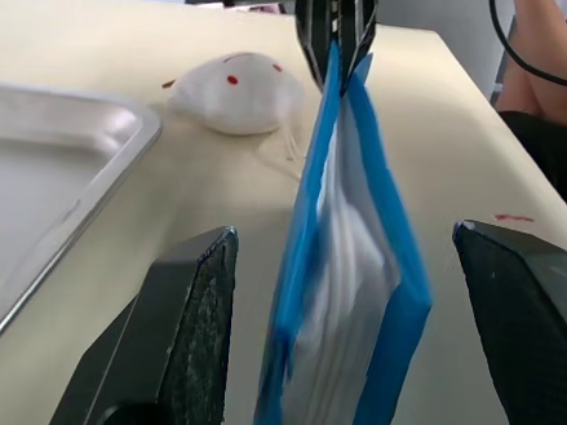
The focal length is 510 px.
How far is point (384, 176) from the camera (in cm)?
13.0
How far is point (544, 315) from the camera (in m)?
0.066
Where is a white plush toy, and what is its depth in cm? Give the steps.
Location: (242, 93)
Opposite edges: (172, 94), (302, 94)
Size in the image = 302 - 172 = 130 px
Real size ≈ 8.7 cm
Depth = focal length · real size / size in the image = 510 · 8.7 / 130 = 34.1 cm
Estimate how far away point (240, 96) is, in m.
0.316
